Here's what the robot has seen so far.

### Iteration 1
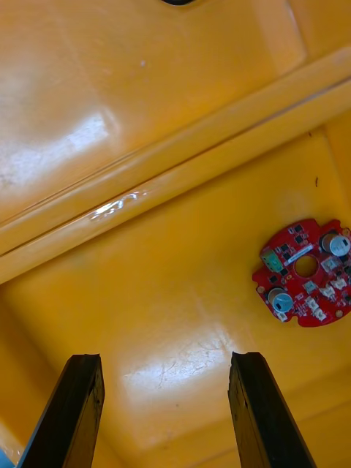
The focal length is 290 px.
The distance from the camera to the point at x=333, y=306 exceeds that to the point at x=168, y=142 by 8.1 cm.

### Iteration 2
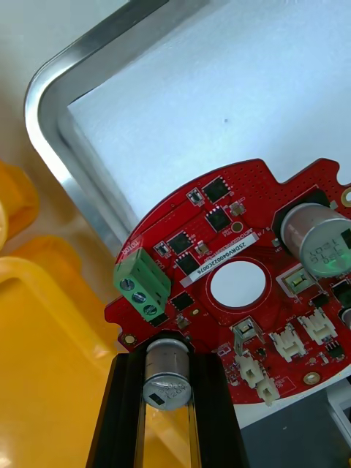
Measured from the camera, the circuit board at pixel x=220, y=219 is 9.9 cm away.
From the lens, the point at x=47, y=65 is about 17.6 cm away.

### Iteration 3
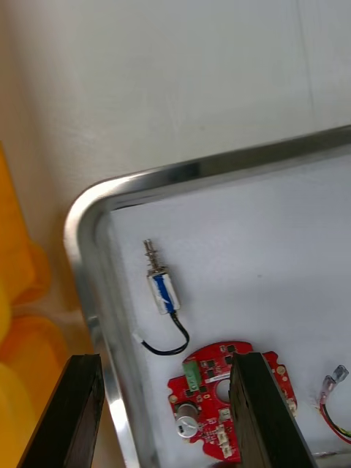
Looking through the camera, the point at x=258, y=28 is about 18.8 cm away.
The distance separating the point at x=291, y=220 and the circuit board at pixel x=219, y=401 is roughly 14.6 cm.
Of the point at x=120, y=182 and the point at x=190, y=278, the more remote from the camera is the point at x=190, y=278.
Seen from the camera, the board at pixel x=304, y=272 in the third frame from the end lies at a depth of 24.3 cm.
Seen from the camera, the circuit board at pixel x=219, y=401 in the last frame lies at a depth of 21.7 cm.
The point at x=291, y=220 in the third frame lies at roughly 20.3 cm from the camera.
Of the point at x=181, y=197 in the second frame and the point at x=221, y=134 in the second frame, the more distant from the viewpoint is the point at x=221, y=134 in the second frame.
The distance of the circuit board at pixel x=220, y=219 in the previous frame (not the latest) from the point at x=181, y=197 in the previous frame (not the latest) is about 1.5 cm.
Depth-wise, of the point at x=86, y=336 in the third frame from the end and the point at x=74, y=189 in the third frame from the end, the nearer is the point at x=74, y=189 in the third frame from the end.
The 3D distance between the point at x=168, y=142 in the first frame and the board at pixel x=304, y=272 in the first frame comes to 16.6 cm.
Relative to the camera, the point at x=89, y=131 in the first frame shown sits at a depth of 21.9 cm.
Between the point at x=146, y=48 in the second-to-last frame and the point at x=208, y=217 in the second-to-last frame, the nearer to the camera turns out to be the point at x=208, y=217 in the second-to-last frame.
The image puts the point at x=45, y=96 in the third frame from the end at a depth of 21.3 cm.
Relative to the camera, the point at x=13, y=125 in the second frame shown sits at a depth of 21.3 cm.
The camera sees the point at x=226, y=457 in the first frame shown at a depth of 28.7 cm.
